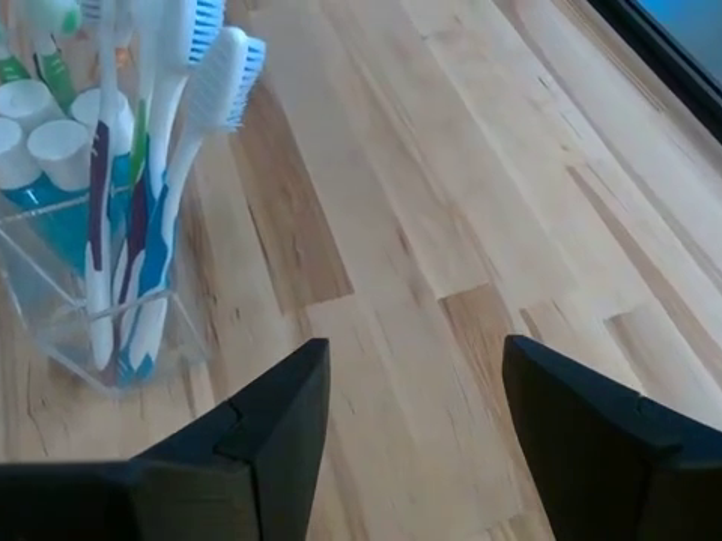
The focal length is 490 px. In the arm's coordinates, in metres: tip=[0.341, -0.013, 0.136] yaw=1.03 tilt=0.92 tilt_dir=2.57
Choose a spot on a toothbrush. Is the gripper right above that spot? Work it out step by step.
Toothbrush: at (226, 74)
Where the gripper would land: (387, 470)
Gap right in the picture ≈ -0.052 m
Gap up in the picture ≈ 0.071 m
Picture right, in the arm's axes = (cos(yaw), sin(yaw)) = (cos(1.03), sin(1.03)) = (0.515, 0.857)
Picture up, in the arm's axes = (-sin(yaw), cos(yaw)) = (-0.857, 0.515)
Move = gap right × picture right + gap up × picture up = -0.052 × (0.515, 0.857) + 0.071 × (-0.857, 0.515) = (-0.088, -0.008) m
Goal = tip + move = (0.341, -0.013) + (-0.088, -0.008) = (0.253, -0.021) m
Length of the move = √((-0.088)² + (-0.008)²) = 0.088 m
Lined up (within 0.02 m)? 0.088 ≥ 0.02, so no
